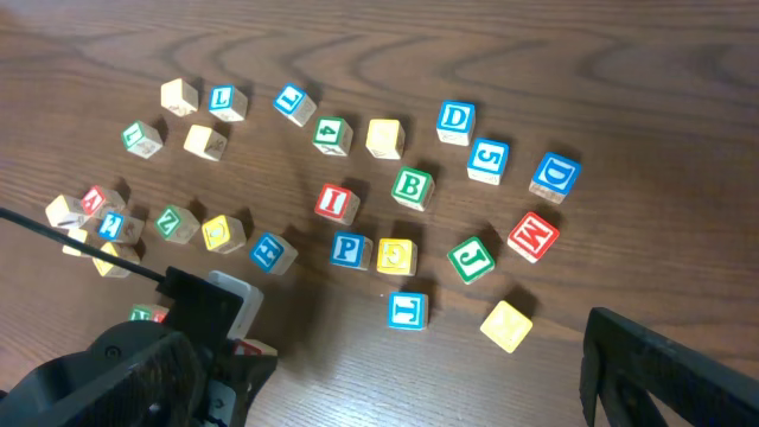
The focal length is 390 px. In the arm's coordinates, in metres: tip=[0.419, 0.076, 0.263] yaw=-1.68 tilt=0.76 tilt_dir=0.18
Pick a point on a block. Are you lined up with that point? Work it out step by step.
Block: pixel (554, 178)
Where the gripper would land, going straight down: (454, 336)
Gap right in the picture ≈ 0.092 m
Gap up in the picture ≈ 0.128 m
Picture right, in the arm's axes = (cos(yaw), sin(yaw)) = (cos(-1.68), sin(-1.68)) = (-0.109, -0.994)
Picture up, in the arm's axes = (-sin(yaw), cos(yaw)) = (0.994, -0.109)
Move = gap right × picture right + gap up × picture up = 0.092 × (-0.109, -0.994) + 0.128 × (0.994, -0.109) = (0.117, -0.105) m
Goal = tip + move = (0.419, 0.076) + (0.117, -0.105) = (0.536, -0.029) m
Length of the move = √(0.117² + (-0.105)²) = 0.157 m
Lined up (within 0.02 m)? 0.157 ≥ 0.02, so no
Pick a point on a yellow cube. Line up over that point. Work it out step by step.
Yellow cube: pixel (506, 326)
Where the gripper would land, going straight down: (454, 336)
Gap right in the picture ≈ 0.044 m
Gap up in the picture ≈ 0.008 m
Picture right, in the arm's axes = (cos(yaw), sin(yaw)) = (cos(-1.68), sin(-1.68)) = (-0.109, -0.994)
Picture up, in the arm's axes = (-sin(yaw), cos(yaw)) = (0.994, -0.109)
Move = gap right × picture right + gap up × picture up = 0.044 × (-0.109, -0.994) + 0.008 × (0.994, -0.109) = (0.003, -0.045) m
Goal = tip + move = (0.419, 0.076) + (0.003, -0.045) = (0.422, 0.031) m
Length of the move = √(0.003² + (-0.045)²) = 0.045 m
Lined up to begin with (within 0.02 m)? 0.045 ≥ 0.02, so no
